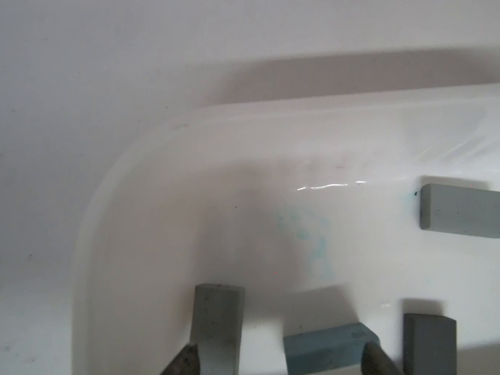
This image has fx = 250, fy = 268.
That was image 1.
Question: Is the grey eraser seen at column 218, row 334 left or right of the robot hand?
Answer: Left.

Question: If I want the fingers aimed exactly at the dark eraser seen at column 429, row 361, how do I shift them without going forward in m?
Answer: You'd go 0.077 metres to the right and 0.031 metres down.

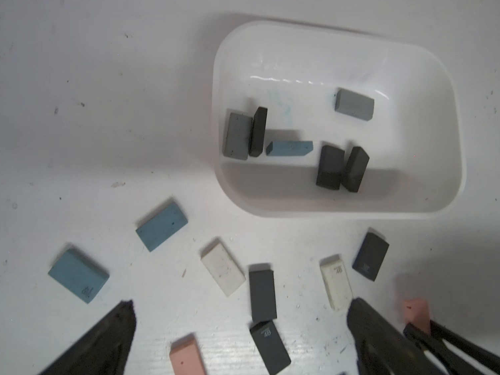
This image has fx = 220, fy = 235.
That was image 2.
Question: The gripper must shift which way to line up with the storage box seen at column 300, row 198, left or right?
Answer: Right, that's it.

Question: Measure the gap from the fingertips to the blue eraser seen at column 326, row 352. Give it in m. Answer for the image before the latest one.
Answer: The gap is 0.033 metres.

